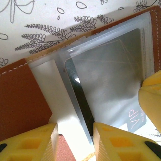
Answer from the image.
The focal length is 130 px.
1. What's the lateral misalignment of the brown cover at 1,100 relative to the jaws? Answer in a sentence.
I need to move sideways to line up with the brown cover at 1,100, and the move is 1.7 in to the left.
2. By how much, and which way, is the pale grey credit card at 115,77 off to the side of the gripper? Answer in a sentence.
The horizontal offset in the image from the tool tip to the pale grey credit card at 115,77 is 1.2 in to the right.
3. Range to the brown cover at 1,100? Answer in a sentence.
The brown cover at 1,100 lies at roughly 2.9 in from the camera.
4. Tell me whether the dark card at 82,100 is above or below the gripper axis in the wrist view, and how far. Answer in a sentence.
The up/down move of the end effector in its own frame that lines it up with the dark card at 82,100 is 0.7 in up.
